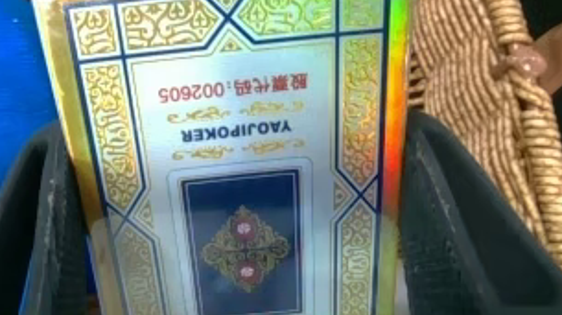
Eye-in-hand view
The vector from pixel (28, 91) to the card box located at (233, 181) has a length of 78 mm.
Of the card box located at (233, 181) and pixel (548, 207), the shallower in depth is the card box located at (233, 181).
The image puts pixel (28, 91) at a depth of 151 mm.
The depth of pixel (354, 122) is 103 mm.
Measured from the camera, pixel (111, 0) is 86 mm away.
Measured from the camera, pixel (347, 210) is 112 mm away.
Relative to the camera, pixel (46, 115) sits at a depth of 151 mm.
